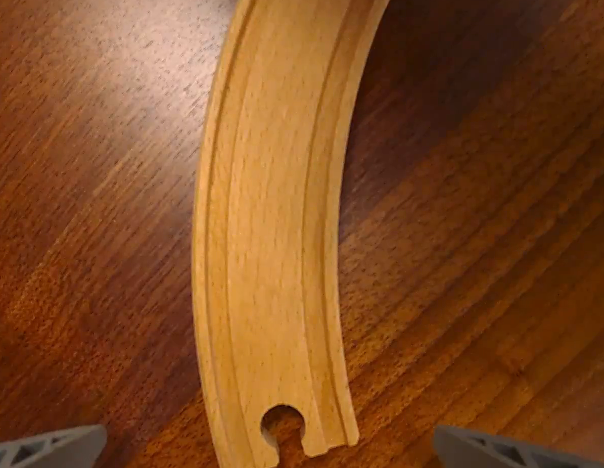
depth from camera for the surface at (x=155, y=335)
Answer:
14.0 centimetres
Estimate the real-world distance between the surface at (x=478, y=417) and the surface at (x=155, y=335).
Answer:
10.0 centimetres
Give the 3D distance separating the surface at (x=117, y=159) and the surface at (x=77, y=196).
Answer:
1.7 centimetres
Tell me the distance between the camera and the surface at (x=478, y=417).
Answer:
14.4 centimetres
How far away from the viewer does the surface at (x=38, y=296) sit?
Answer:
13.9 centimetres
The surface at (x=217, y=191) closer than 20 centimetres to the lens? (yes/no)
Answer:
yes
